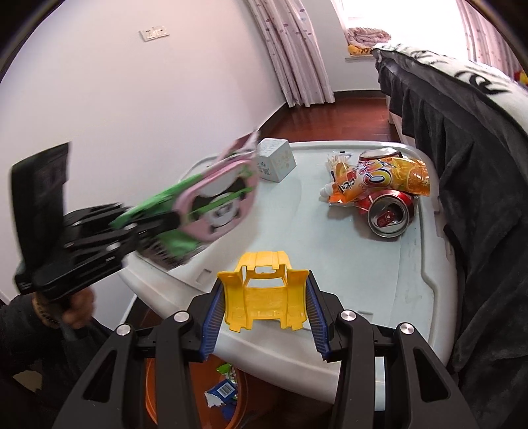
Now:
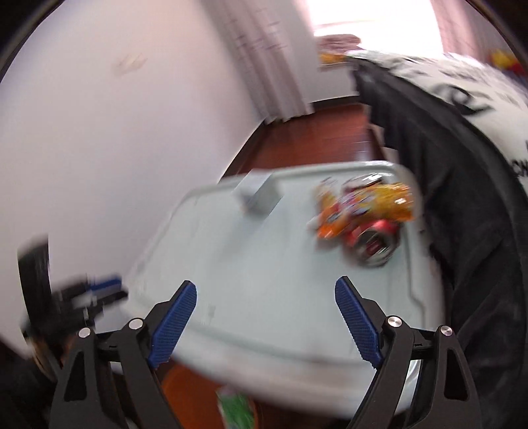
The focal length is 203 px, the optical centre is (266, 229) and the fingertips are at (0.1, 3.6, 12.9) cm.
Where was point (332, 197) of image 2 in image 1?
[347, 166]
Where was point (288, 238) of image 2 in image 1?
[298, 204]
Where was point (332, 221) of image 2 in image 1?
[345, 188]
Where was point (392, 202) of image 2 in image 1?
[409, 175]
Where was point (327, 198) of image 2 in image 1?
[342, 167]
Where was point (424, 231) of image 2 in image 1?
[439, 212]
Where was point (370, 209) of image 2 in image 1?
[385, 178]
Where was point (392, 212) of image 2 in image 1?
[408, 185]
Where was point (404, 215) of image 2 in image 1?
[420, 189]
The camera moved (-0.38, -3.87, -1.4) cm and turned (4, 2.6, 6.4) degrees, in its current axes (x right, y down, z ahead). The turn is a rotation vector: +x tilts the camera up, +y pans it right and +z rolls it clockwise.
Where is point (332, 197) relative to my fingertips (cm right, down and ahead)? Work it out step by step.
In image 1: (347, 166)
Lens distortion: too large to triangulate
Estimated depth: about 30.2 cm
Right of the camera: about 10.3 cm
Down from the camera: about -4.9 cm
Offset = (right, down, depth) - fingertips = (10.3, -4.9, 30.2) - (0.1, 3.6, 12.9) = (10.2, -8.5, 17.3) cm
Is that point where the fingertips would close? no
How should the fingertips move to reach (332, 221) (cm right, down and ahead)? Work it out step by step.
In image 1: (345, 188)
Lens distortion: too large to triangulate
Estimated depth: about 28.3 cm
Right of the camera: about 9.6 cm
Down from the camera: about -1.1 cm
Offset = (right, down, depth) - fingertips = (9.6, -1.1, 28.3) - (0.1, 3.6, 12.9) = (9.5, -4.7, 15.4) cm
Is that point where the fingertips would close? no
